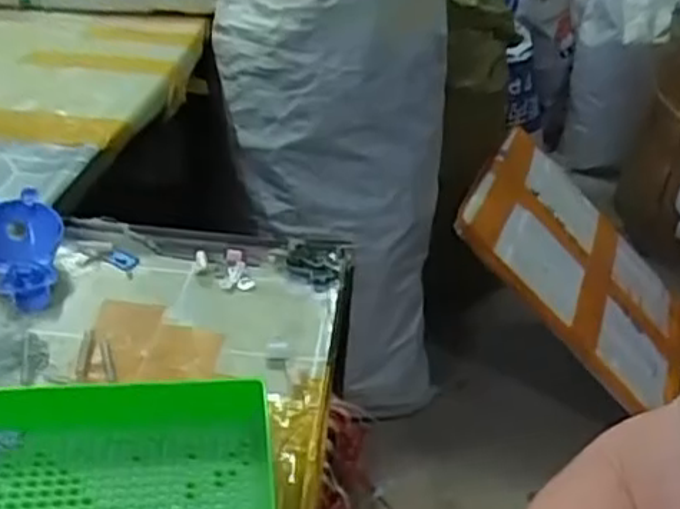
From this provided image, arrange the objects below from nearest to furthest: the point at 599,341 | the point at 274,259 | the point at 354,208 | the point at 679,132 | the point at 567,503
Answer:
the point at 567,503 < the point at 274,259 < the point at 354,208 < the point at 599,341 < the point at 679,132

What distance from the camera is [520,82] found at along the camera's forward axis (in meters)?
2.188

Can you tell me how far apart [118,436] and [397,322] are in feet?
3.206

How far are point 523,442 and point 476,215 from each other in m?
0.423

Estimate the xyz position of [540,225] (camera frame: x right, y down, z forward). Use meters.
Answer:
(0.366, -0.053, 1.497)

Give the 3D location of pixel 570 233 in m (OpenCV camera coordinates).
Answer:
(0.445, -0.040, 1.584)

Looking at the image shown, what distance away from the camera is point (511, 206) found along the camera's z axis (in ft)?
4.727

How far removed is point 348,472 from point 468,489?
822 mm

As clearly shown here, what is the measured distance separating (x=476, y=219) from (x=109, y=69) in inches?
24.38

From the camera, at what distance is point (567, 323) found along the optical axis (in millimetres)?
1432

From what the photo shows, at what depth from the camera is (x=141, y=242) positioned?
612 millimetres

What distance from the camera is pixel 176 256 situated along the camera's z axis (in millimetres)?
610

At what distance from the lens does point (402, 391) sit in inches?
57.95

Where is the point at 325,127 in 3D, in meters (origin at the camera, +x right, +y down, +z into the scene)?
(-0.020, -0.180, 1.173)

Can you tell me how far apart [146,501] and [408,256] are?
962 millimetres

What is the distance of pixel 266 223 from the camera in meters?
1.260

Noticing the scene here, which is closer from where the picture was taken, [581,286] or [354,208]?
[354,208]

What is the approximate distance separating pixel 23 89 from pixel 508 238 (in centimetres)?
78.5

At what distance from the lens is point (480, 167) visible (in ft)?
4.891

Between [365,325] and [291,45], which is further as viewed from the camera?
[365,325]

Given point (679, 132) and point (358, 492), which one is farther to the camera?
point (679, 132)

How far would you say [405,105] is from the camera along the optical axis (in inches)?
47.23

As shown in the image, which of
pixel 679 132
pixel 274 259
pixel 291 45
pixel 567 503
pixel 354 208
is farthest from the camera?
pixel 679 132
